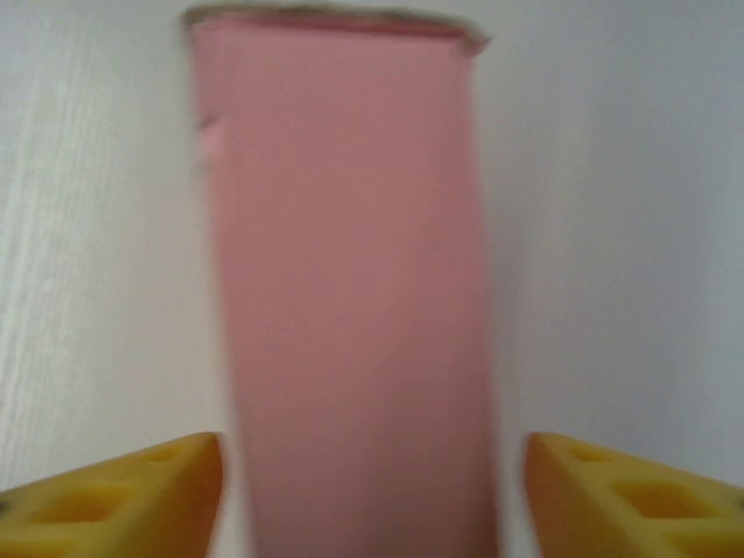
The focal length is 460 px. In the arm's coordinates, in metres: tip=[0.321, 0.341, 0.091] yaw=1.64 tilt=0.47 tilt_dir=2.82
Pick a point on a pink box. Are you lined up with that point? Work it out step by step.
Pink box: pixel (337, 136)
Going straight down, the gripper lands at: (379, 450)
Gap right in the picture ~ -0.009 m
Gap up in the picture ~ 0.062 m
Picture right, in the arm's axes = (cos(yaw), sin(yaw)) = (cos(1.64), sin(1.64)) = (-0.069, 0.998)
Picture up, in the arm's axes = (-sin(yaw), cos(yaw)) = (-0.998, -0.069)
Move = gap right * picture right + gap up * picture up = -0.009 * (-0.069, 0.998) + 0.062 * (-0.998, -0.069) = (-0.061, -0.013) m
New position = tip + move = (0.321, 0.341) + (-0.061, -0.013) = (0.260, 0.328) m
Length of the move = sqrt((-0.061)**2 + (-0.013)**2) = 0.062 m
Lined up (within 0.02 m)? 0.062 >= 0.02, so no
